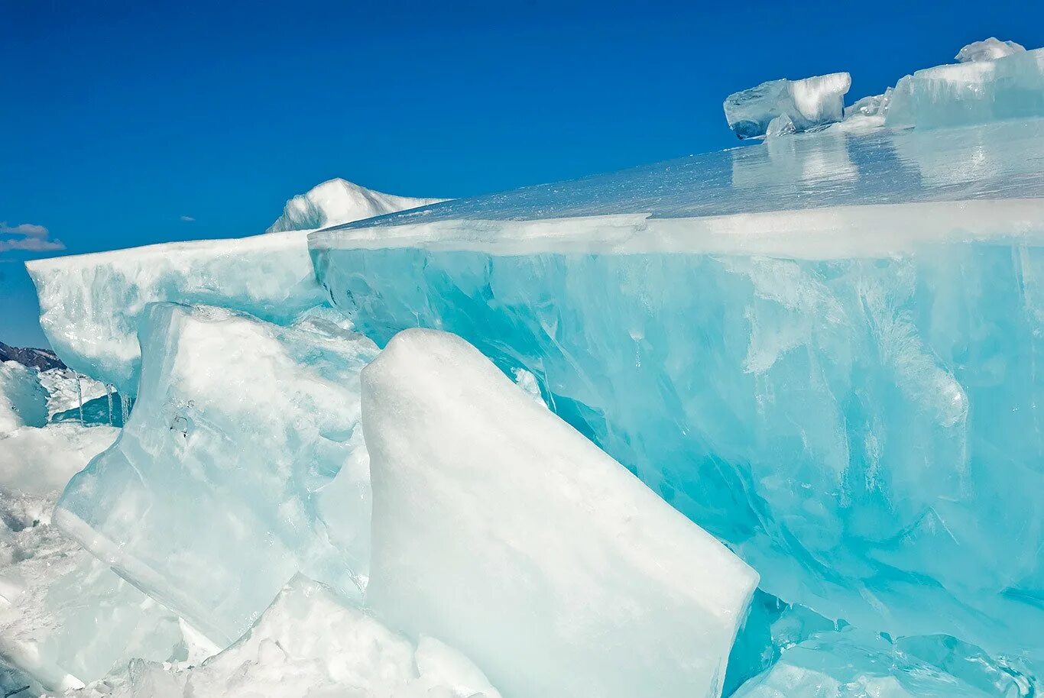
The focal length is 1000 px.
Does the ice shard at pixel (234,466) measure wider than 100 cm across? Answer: no
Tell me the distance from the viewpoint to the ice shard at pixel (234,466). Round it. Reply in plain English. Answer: The ice shard at pixel (234,466) is at a depth of 258 cm.
